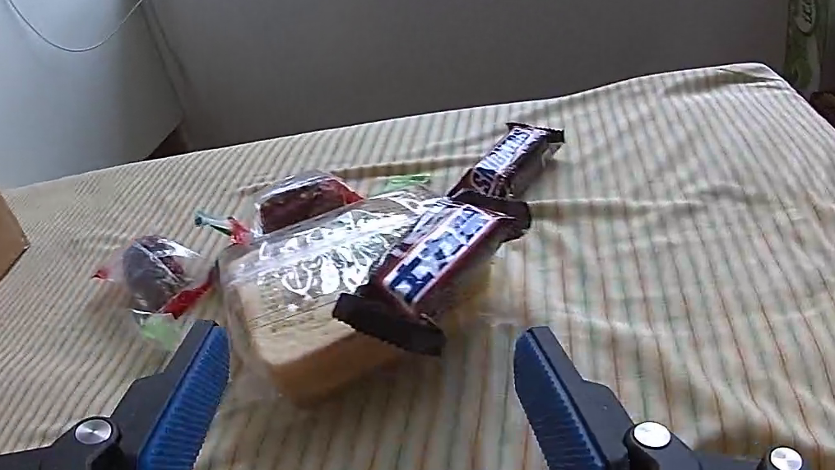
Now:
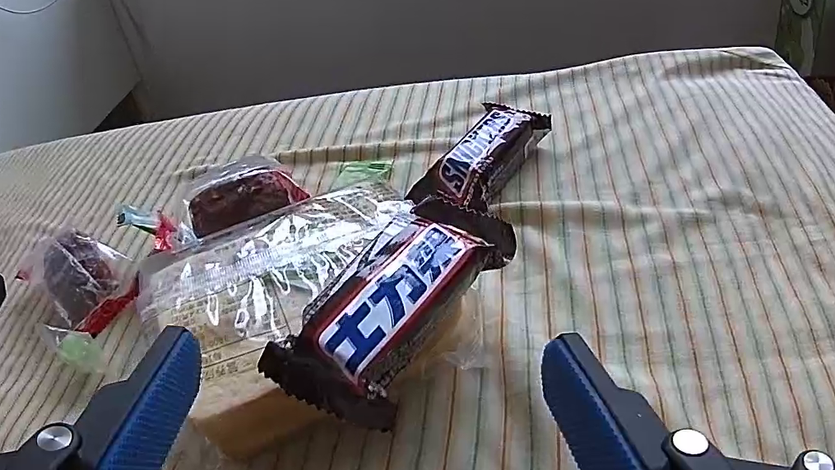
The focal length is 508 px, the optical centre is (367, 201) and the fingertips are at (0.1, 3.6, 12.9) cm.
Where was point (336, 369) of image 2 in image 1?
[396, 305]
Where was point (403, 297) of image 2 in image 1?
[446, 253]
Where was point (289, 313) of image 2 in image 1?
[352, 279]
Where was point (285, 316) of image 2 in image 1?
[348, 282]
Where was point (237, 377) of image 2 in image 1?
[308, 332]
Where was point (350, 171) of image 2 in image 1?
[395, 182]
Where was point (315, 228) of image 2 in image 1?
[370, 219]
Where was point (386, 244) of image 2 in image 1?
[429, 219]
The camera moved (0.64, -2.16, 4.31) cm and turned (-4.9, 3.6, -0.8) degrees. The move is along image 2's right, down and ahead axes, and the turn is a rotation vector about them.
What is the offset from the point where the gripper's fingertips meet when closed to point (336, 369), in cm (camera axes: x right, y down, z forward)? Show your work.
Match in image 1: (396, 305)
Lens distortion: small
Corrected for the turn = (396, 305) rotated by (4.9, -3.6, 0.8) degrees = (363, 260)
Shift in y = 260 - 369 = -109 px
Pixels from centre = 260 - 201 = 59 px
Depth = (focal length * move down - pixels from centre * move ahead) / shift = (508 * (-2.16) - 59 * 4.31) / (-109) = (-1097.28 - 254.29) / (-109) = -1351.57 / (-109) = 12.4 cm
Right of the camera: about -0.8 cm
Down from the camera: about 4.3 cm
Offset = (right, down, depth) - fingertips = (-0.8, 4.3, 12.4) - (0.1, 3.6, 12.9) = (-0.9, 0.7, -0.5) cm
Between the fingers? yes
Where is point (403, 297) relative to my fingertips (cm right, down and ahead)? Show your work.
Match in image 1: (446, 253)
Lens distortion: small
Corrected for the turn = (446, 253) rotated by (4.9, -3.6, 0.8) degrees = (413, 210)
Shift in y = 210 - 297 = -87 px
Pixels from centre = 210 - 201 = 9 px
Depth = (focal length * move down - pixels from centre * move ahead) / shift = (508 * (-2.16) - 9 * 4.31) / (-87) = (-1097.28 - 38.79) / (-87) = -1136.07 / (-87) = 13.1 cm
Right of the camera = (x - centre x) * depth / focal length = (403 - 367) * 13.1 / 508 = 0.9 cm
Down from the camera = (y - centre y) * depth / focal length = (297 - 201) * 13.1 / 508 = 2.5 cm
Offset = (right, down, depth) - fingertips = (0.9, 2.5, 13.1) - (0.1, 3.6, 12.9) = (0.8, -1.1, 0.2) cm
Between the fingers? maybe
